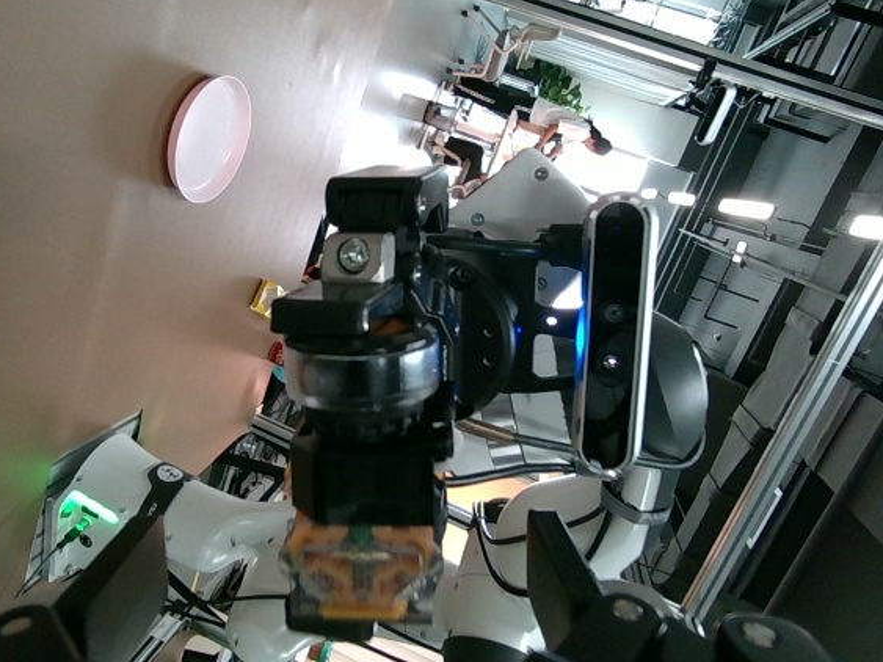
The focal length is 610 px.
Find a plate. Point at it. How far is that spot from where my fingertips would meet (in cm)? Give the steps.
Where the fingertips would meet: at (351, 522), depth ~ 16.4 cm
Plate: at (212, 127), depth ~ 85.1 cm
Ahead = object depth - fingertip depth = 85.1 - 16.4 = 68.7 cm
Right of the fingertips ~ -23.8 cm
Down from the fingertips ~ -29.3 cm
Straight-line distance = sqrt(ahead**2 + right**2 + down**2) = sqrt(68.7**2 + (-23.8)**2 + (-29.3)**2) = 78.4 cm
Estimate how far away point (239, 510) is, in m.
0.868
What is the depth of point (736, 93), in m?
1.195
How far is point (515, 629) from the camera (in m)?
0.548
